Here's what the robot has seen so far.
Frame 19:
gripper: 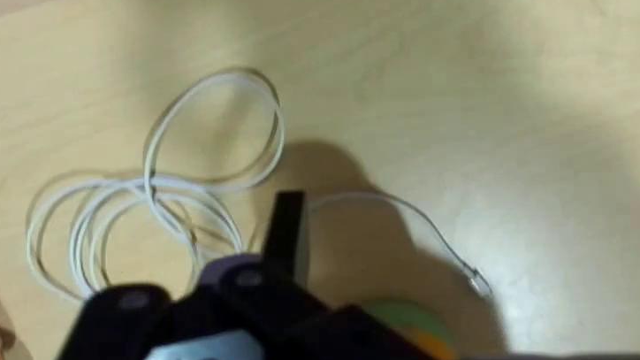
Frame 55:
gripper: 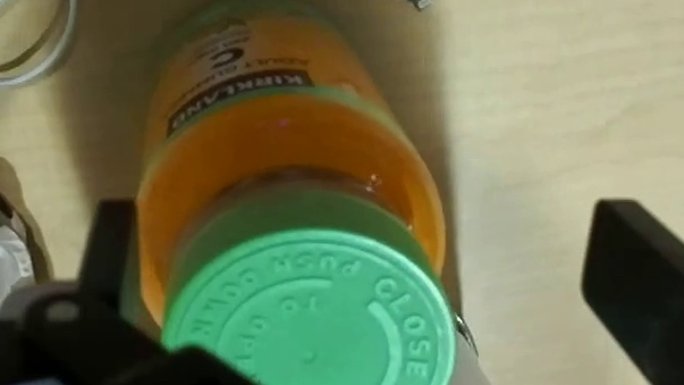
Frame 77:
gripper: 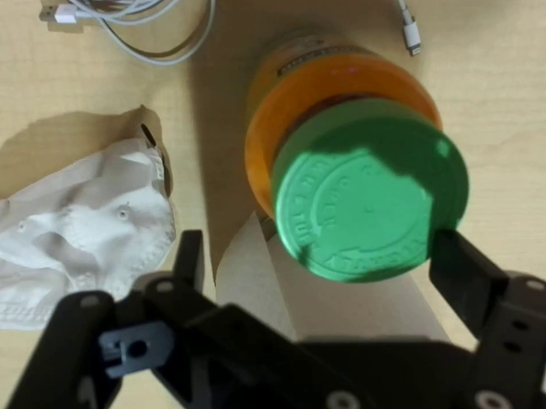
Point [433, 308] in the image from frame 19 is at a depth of 44.2 cm.
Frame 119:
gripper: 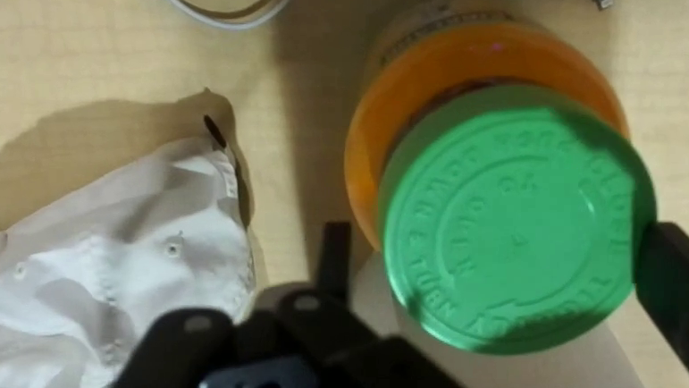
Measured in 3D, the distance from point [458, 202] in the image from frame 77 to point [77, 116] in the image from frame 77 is 28.0 cm.
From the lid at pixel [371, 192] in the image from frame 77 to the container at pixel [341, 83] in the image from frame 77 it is 5.6 cm.
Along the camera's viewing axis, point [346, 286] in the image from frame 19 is 43.8 cm out.
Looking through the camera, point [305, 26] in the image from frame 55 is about 30.4 cm away.
